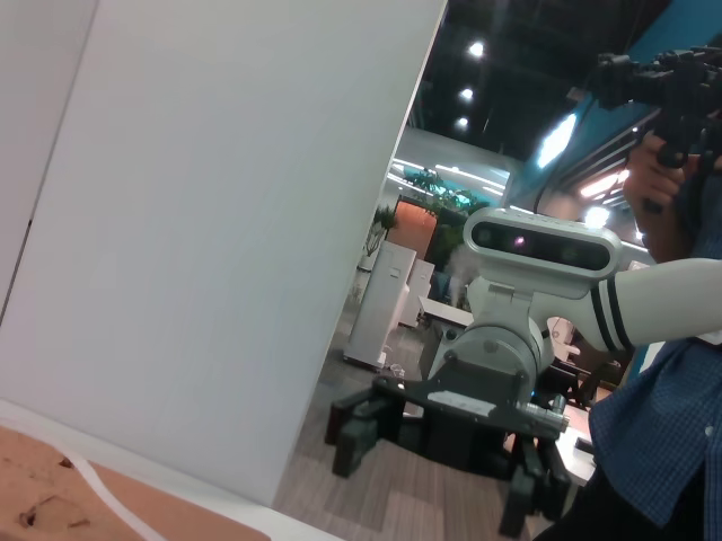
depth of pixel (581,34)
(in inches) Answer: Somewhere near 183.8 inches.
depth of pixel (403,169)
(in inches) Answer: Somewhere near 222.1 inches.
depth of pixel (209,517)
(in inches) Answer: Somewhere near 17.0 inches.
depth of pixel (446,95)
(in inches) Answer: Somewhere near 220.5 inches.
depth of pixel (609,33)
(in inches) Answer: Somewhere near 179.4 inches.
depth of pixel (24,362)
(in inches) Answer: Somewhere near 31.5 inches.
